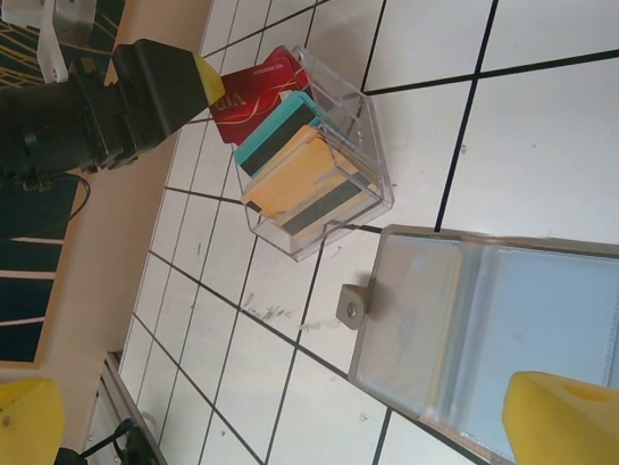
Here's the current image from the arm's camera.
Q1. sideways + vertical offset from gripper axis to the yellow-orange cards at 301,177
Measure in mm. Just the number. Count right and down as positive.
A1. [17, 32]

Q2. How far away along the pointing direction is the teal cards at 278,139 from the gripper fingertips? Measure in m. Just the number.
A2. 0.253

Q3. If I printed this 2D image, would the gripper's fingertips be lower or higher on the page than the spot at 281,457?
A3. Higher.

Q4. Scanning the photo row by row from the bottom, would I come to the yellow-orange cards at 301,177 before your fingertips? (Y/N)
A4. N.

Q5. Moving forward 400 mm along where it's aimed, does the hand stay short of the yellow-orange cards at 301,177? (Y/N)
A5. N.

